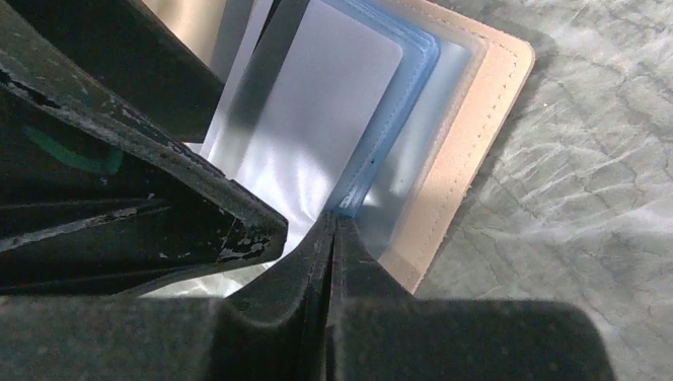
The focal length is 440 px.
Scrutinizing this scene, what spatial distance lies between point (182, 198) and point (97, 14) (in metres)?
0.07

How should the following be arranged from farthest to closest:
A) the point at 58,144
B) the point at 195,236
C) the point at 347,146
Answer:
the point at 347,146 → the point at 195,236 → the point at 58,144

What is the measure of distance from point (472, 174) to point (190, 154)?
77mm

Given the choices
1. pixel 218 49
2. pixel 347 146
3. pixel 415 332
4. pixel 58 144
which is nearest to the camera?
pixel 415 332

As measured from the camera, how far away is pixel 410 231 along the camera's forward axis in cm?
14.0

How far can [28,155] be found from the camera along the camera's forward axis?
80mm

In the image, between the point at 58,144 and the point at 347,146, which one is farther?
the point at 347,146

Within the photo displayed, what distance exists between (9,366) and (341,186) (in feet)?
0.39

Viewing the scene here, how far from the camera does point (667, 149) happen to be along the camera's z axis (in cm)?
10.0

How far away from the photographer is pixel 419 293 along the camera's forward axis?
14.6 cm

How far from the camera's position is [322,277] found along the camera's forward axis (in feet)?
0.30

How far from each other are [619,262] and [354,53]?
94 mm

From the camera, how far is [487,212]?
0.421 ft

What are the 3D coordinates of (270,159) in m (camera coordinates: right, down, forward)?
(-0.023, -0.011, 0.154)

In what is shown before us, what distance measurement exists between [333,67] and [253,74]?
3.0 centimetres

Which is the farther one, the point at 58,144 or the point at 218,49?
the point at 218,49

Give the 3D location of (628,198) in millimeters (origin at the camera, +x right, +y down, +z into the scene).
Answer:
(73, 2, 107)

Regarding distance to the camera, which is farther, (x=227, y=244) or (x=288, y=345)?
(x=227, y=244)

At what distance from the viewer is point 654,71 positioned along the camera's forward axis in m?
0.10

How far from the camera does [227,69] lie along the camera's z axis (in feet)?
0.53

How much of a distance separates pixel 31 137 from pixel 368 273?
0.221ft

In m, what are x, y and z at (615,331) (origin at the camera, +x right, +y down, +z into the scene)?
(0.073, 0.037, 0.114)

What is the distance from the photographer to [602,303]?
114 mm
